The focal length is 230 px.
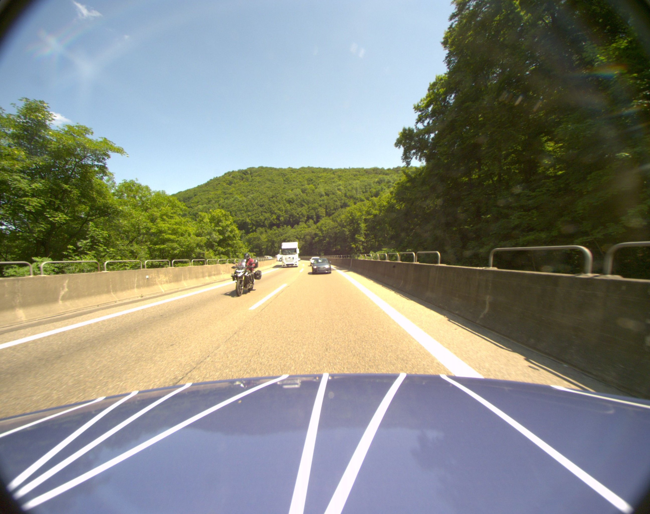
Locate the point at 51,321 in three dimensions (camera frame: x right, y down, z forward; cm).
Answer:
(-779, 175, 646)

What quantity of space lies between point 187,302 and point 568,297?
1072 centimetres

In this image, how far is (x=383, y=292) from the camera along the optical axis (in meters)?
9.63

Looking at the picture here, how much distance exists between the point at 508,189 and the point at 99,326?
2641 centimetres

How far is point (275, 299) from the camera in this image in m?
9.10

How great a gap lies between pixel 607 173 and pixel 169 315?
1911cm

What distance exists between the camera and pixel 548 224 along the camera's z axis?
604 inches

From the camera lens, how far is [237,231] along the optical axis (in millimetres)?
34152

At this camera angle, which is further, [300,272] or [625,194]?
[300,272]

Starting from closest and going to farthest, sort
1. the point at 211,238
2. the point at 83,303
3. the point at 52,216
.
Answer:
the point at 83,303 → the point at 52,216 → the point at 211,238

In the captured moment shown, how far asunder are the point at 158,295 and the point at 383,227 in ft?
228

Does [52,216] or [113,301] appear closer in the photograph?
[113,301]

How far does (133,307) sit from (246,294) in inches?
159

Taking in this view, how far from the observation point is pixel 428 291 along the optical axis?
7.06 metres

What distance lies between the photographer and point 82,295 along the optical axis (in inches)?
296

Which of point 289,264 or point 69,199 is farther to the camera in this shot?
point 289,264

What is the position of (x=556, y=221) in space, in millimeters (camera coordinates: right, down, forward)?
(14715, -2395, 14608)

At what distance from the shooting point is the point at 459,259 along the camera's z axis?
26.5 meters

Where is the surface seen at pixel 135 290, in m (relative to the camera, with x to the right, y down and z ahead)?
(-8.04, 1.32, 9.63)

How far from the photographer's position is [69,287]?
23.5ft

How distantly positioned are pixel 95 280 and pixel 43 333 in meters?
3.00

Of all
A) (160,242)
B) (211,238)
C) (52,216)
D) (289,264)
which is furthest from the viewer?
(289,264)

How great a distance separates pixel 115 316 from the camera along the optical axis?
23.2ft
